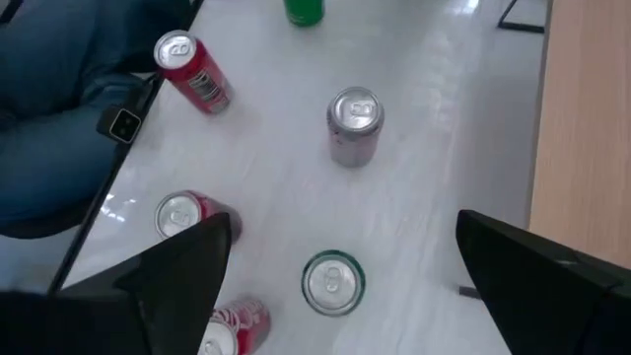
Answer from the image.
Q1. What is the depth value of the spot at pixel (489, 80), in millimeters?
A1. Somewhere near 482 millimeters.

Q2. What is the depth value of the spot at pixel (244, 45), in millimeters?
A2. Somewhere near 537 millimeters.

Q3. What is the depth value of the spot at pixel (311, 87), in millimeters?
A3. Somewhere near 505 millimeters.

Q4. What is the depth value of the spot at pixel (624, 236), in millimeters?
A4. Somewhere near 274 millimeters.

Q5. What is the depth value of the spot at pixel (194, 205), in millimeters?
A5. Somewhere near 346 millimeters.

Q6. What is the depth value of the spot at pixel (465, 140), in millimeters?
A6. Somewhere near 460 millimeters.

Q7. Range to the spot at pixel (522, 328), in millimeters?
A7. 79 millimeters or so.

